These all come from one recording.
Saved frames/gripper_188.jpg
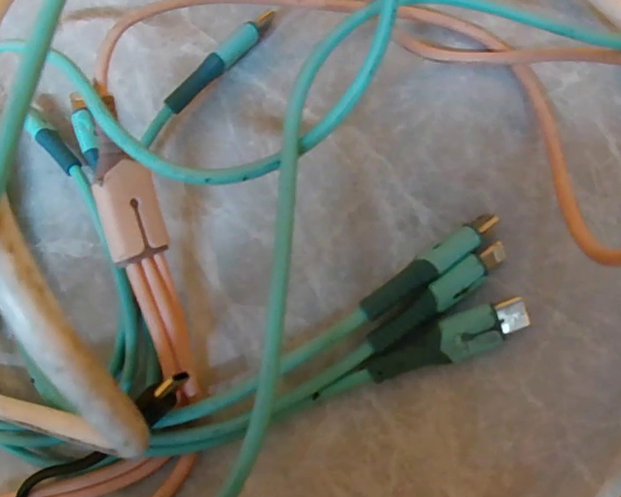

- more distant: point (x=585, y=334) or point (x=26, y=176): point (x=26, y=176)
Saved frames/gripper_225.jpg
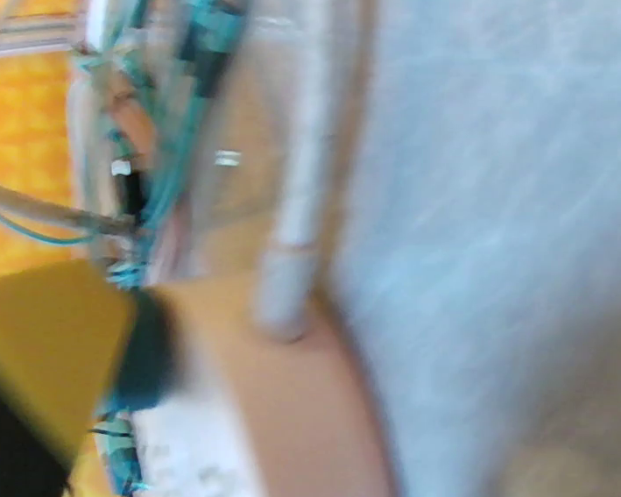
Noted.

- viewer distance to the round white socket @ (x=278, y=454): 96 millimeters
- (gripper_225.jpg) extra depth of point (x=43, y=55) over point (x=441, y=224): 566 millimeters
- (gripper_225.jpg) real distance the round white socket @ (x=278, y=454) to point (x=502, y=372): 41 millimeters
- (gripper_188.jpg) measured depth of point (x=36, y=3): 187 millimeters
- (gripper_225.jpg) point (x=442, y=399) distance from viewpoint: 91 millimeters
